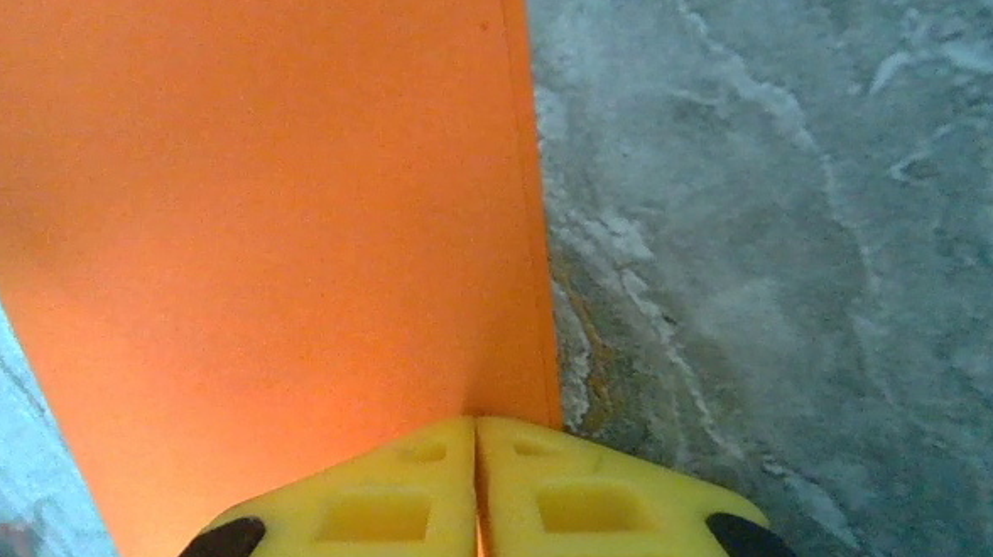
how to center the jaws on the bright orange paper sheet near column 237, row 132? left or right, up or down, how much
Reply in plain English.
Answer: 35mm to the left and 41mm up.
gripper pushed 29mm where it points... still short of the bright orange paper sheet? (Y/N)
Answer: N
